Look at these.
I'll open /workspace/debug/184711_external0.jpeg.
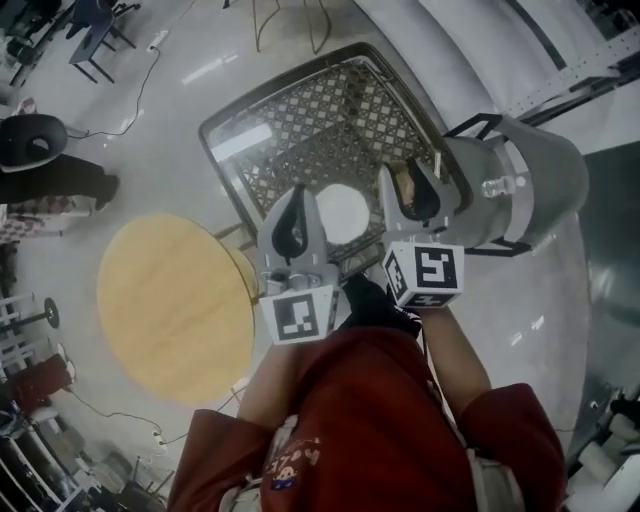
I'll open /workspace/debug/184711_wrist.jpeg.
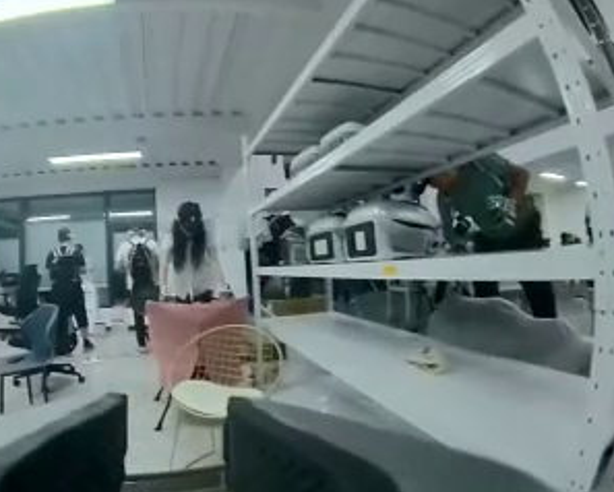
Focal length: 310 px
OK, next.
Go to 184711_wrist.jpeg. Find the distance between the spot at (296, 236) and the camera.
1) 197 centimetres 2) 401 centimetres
1) 197 centimetres
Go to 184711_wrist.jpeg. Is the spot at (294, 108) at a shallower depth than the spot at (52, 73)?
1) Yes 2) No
1) Yes
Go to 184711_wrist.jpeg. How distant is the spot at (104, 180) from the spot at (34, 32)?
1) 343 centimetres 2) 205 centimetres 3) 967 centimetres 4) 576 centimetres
1) 343 centimetres
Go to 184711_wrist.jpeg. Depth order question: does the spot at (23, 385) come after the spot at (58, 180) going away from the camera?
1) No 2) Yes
1) No
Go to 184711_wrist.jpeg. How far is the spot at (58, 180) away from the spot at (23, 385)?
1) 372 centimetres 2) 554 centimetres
1) 372 centimetres
